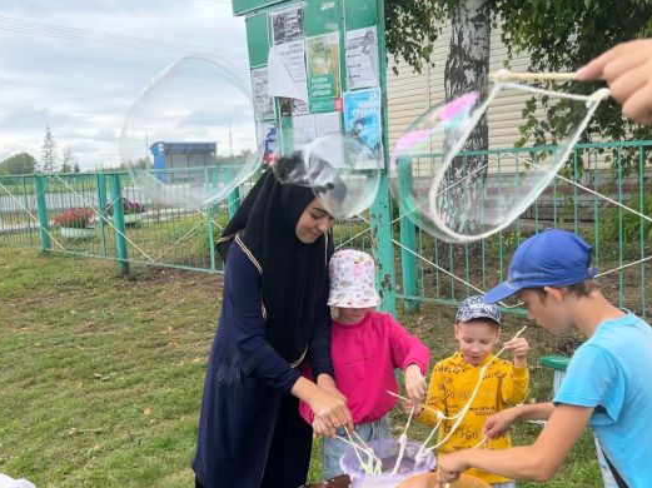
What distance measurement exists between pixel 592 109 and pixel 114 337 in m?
7.59

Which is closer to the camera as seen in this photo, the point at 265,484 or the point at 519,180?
the point at 519,180

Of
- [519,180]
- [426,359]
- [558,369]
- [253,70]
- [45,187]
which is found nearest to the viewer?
[519,180]

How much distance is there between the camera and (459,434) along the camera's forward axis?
3005 millimetres

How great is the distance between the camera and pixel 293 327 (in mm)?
2770

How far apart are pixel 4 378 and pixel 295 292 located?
17.2 ft

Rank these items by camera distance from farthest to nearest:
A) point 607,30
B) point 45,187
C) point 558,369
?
1. point 45,187
2. point 607,30
3. point 558,369

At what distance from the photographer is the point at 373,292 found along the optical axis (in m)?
2.88

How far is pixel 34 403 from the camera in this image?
611 centimetres

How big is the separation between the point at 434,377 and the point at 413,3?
7066mm

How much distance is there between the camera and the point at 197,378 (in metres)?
6.37

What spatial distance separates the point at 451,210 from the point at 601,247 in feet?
24.5

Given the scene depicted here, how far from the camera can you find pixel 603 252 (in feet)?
28.5

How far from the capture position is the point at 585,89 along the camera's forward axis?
14.6ft

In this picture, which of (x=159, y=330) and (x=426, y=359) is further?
(x=159, y=330)

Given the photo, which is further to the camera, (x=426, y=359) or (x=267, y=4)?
(x=267, y=4)

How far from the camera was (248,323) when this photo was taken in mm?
2628

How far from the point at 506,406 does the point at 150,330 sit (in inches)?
237

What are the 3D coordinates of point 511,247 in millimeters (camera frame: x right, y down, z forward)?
(2474, 41, 9027)

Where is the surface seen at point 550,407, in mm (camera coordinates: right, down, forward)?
(763, 557, 2280)

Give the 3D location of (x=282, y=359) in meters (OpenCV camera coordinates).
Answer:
(-0.17, 0.44, 2.61)

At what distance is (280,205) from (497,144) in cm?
1156

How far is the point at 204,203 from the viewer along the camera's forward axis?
2873 mm
